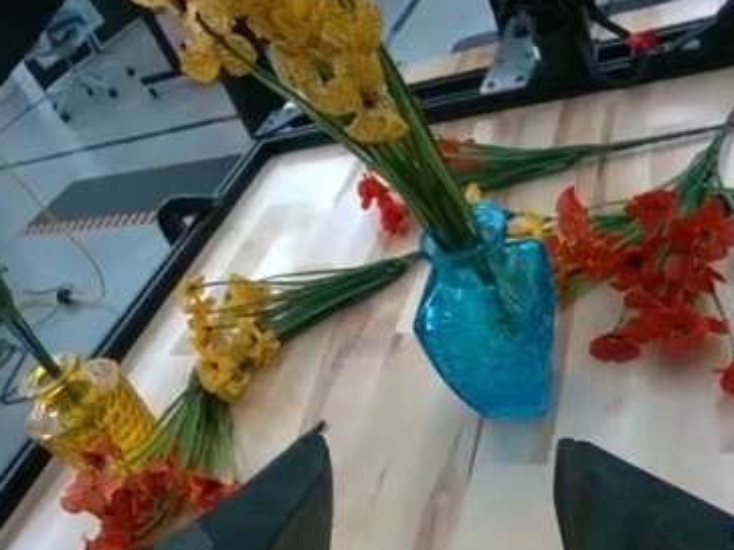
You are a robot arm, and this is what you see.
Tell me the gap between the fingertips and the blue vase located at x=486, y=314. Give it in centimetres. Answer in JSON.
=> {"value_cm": 24.2}
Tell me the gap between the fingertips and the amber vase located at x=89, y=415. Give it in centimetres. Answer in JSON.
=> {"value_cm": 39.5}
